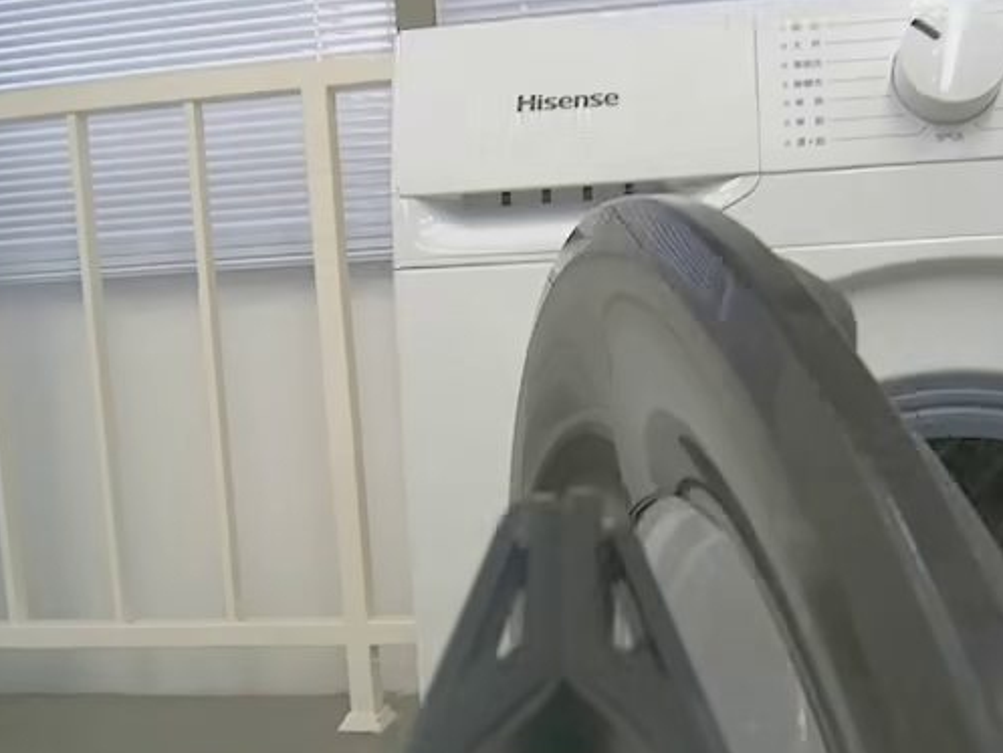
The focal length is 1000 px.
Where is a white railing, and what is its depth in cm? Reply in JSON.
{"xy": [356, 634], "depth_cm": 130.0}
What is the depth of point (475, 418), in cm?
52.6
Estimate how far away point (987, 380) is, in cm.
51.1
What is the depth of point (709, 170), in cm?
51.4
